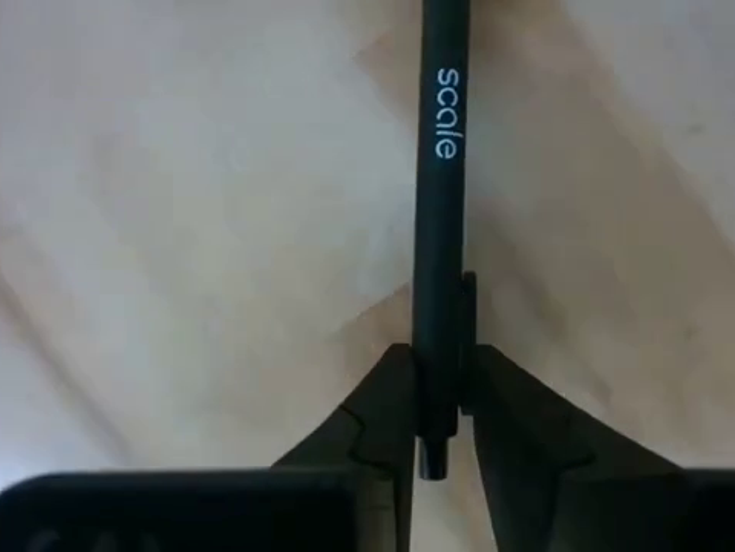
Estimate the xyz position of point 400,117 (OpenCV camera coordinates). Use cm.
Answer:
(0.7, -3.5, 10.9)

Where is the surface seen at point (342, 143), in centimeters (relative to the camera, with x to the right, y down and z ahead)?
(-0.5, -2.9, 11.1)

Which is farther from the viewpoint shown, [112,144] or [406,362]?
[112,144]

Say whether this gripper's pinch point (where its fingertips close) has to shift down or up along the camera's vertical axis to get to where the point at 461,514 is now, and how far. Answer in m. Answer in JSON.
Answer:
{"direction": "down", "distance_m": 0.034}

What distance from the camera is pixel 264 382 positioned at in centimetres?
11.6

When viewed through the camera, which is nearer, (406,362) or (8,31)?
(406,362)

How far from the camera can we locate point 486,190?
0.352 ft

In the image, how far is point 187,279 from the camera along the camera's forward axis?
0.117m

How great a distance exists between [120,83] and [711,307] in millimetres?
141

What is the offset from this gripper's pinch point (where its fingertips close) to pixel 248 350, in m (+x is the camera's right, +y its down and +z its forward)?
(-0.044, -0.003, 0.007)

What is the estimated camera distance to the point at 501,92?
106 mm

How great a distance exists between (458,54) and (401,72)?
1.7 centimetres

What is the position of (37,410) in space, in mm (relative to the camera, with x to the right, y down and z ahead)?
(-79, 32, 123)

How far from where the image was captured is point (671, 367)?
0.341ft

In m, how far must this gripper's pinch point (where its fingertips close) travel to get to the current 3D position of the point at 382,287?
0.022

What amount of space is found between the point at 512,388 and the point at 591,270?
40 mm

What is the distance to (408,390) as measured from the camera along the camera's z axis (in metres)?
0.082

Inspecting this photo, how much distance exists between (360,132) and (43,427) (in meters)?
0.103

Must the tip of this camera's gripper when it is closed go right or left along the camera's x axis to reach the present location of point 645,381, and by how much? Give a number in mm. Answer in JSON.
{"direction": "right", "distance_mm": 44}

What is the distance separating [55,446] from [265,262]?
0.225ft

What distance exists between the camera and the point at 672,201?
102 mm

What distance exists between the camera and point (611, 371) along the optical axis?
0.346 feet

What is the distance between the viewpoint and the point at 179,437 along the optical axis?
11.9cm

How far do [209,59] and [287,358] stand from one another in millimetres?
70
